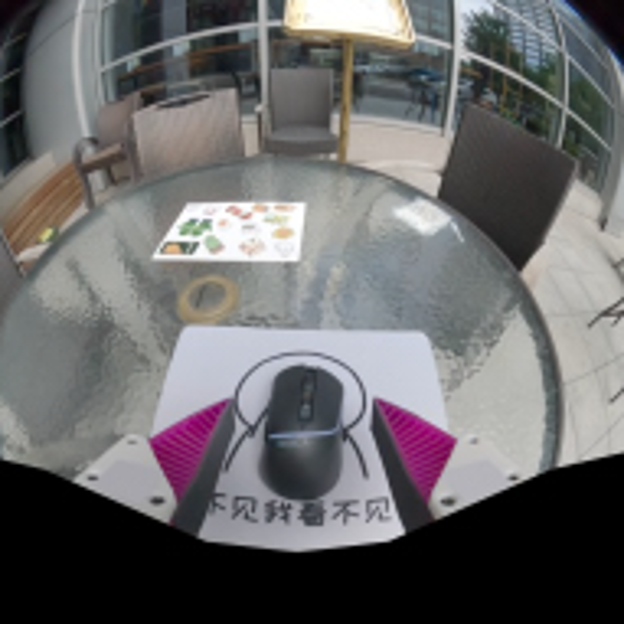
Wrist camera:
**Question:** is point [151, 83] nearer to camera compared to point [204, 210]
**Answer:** no

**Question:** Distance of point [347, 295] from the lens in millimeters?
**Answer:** 331 millimetres

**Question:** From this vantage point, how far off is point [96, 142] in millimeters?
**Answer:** 1764 millimetres

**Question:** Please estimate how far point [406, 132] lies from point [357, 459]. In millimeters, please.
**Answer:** 2843 millimetres

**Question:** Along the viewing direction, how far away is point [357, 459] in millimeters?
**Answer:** 213 millimetres

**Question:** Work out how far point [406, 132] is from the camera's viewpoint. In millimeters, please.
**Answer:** 2219 millimetres

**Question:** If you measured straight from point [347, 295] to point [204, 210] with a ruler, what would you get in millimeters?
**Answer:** 300 millimetres

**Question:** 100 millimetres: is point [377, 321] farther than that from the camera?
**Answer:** yes

